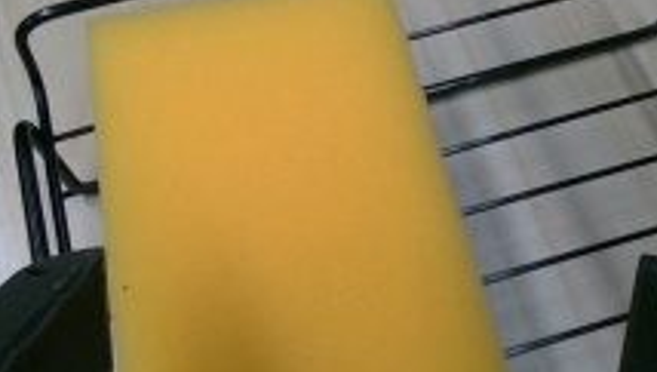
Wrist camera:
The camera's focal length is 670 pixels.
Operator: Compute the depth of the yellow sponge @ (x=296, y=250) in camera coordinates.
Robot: 12.9 cm
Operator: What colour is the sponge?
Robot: Yellow
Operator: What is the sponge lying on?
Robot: A black wire rack
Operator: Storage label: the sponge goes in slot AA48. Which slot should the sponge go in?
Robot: AA48
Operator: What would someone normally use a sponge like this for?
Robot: Washing and wiping things
